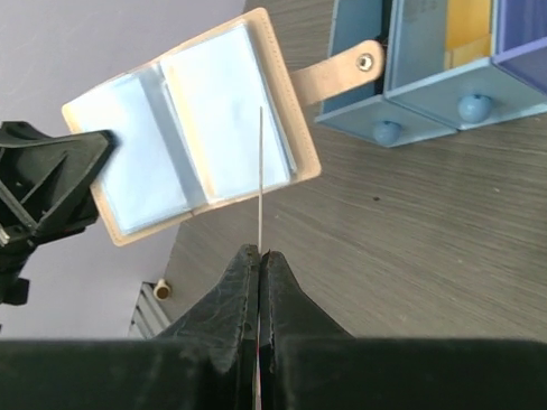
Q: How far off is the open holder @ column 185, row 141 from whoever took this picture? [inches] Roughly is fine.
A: I'd estimate 12in.
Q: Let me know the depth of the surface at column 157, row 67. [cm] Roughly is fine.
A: I'd say 30cm.
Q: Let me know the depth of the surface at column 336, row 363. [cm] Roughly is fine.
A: Maybe 3cm.
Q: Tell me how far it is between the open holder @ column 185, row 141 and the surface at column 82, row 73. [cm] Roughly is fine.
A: Approximately 50cm.
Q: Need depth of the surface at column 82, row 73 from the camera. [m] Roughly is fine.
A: Depth: 0.72m.
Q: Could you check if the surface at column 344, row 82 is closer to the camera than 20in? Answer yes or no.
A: Yes.
